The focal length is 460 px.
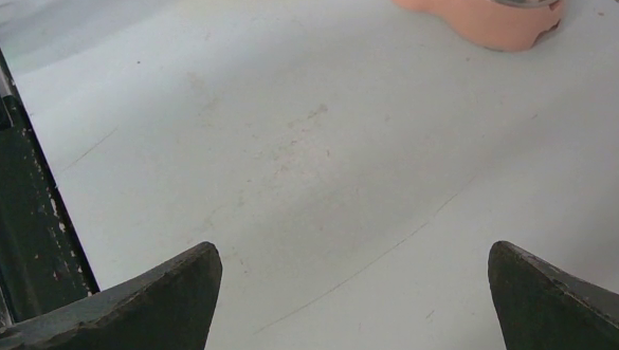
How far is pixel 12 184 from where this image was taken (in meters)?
0.458

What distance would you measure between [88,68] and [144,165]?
0.150 metres

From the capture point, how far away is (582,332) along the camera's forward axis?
0.269 feet

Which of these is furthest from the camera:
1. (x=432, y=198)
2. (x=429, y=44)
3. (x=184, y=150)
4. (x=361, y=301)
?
(x=429, y=44)

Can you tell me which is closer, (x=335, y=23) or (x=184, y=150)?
(x=184, y=150)

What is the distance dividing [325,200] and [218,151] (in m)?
0.121

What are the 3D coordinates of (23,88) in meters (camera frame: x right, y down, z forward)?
(-0.303, -0.092, 0.520)

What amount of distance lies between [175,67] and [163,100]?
4.8 cm

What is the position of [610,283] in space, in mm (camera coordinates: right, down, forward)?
(281, 101, 393)

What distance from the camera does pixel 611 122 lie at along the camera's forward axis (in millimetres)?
483

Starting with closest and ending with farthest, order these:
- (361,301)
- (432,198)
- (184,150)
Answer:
(361,301), (432,198), (184,150)

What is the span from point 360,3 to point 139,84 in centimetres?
28.1

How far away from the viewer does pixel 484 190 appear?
44.4 centimetres

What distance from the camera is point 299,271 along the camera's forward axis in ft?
1.343

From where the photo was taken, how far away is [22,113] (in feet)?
1.661

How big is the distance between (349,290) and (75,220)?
261mm

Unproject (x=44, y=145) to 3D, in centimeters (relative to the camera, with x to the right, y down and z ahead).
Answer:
(-26.2, -2.9, 48.2)

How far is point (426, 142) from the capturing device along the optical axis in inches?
18.68

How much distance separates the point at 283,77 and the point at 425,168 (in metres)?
0.190

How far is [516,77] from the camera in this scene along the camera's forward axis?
0.517m

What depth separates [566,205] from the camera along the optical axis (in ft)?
1.424

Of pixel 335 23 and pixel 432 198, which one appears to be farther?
pixel 335 23
